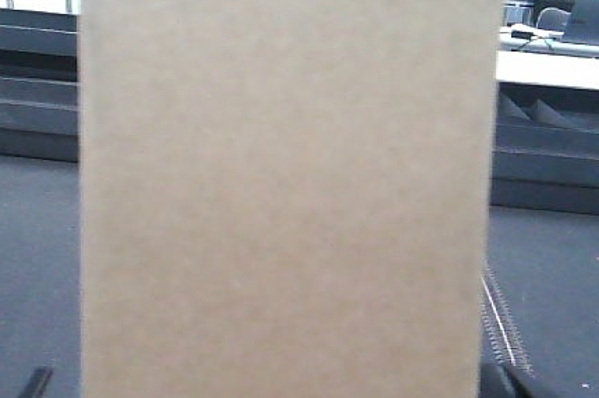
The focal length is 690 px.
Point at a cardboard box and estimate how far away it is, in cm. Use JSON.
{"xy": [280, 260], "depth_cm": 8.6}
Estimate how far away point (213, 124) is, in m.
0.085
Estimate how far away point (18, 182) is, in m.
0.878
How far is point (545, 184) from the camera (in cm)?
91.7
